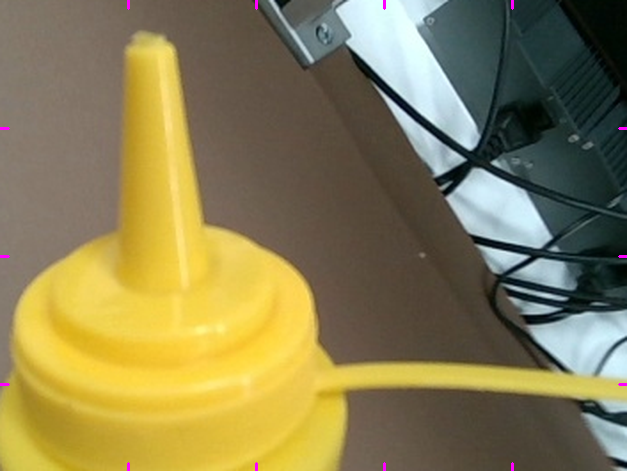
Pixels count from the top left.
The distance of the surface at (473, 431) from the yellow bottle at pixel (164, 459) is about 36.3cm.
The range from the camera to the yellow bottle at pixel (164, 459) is 7.8cm.
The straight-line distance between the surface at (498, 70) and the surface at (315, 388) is 36.2cm.
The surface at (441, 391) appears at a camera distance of 40.4cm.
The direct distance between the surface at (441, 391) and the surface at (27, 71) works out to 28.0cm.
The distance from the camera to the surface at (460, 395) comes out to 41.2cm.
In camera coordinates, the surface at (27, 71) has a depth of 29.7cm.
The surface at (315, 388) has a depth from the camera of 9.3cm.
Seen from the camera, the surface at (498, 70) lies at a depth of 41.8cm.
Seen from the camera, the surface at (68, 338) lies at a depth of 7.9cm.
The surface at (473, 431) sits 41.3cm from the camera.
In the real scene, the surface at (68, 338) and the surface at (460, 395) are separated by 36.1cm, point to point.
